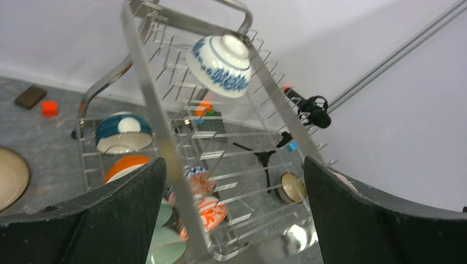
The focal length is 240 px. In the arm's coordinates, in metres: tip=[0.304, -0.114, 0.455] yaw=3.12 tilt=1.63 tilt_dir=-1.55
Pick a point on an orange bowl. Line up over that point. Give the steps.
Orange bowl: at (130, 162)
Going straight down, the gripper lands: below the image
Error right in the image ≈ -0.037 m
Error up in the image ≈ 0.178 m
Image right, in the arm's axes = (cos(yaw), sin(yaw)) = (cos(3.12), sin(3.12)) = (-1.000, 0.022)
Image up, in the arm's axes = (-sin(yaw), cos(yaw)) = (-0.022, -1.000)
Move = error right * image right + error up * image up = -0.037 * (-1.000, 0.022) + 0.178 * (-0.022, -1.000) = (0.033, -0.179) m
Goal = tip + move = (0.304, -0.114) + (0.033, -0.179) = (0.337, -0.293) m
Length of the move = sqrt(0.033^2 + (-0.179)^2) = 0.182 m
Already lined up (within 0.02 m)? 0.182 >= 0.02, so no
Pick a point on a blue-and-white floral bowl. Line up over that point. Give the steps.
Blue-and-white floral bowl: at (218, 61)
Going straight down, the gripper lands: below the image
Error right in the image ≈ 0.011 m
Error up in the image ≈ 0.228 m
Image right, in the arm's axes = (cos(yaw), sin(yaw)) = (cos(3.12), sin(3.12)) = (-1.000, 0.022)
Image up, in the arm's axes = (-sin(yaw), cos(yaw)) = (-0.022, -1.000)
Move = error right * image right + error up * image up = 0.011 * (-1.000, 0.022) + 0.228 * (-0.022, -1.000) = (-0.016, -0.228) m
Goal = tip + move = (0.304, -0.114) + (-0.016, -0.228) = (0.288, -0.342) m
Length of the move = sqrt((-0.016)^2 + (-0.228)^2) = 0.229 m
Already lined up (within 0.02 m)? 0.229 >= 0.02, so no
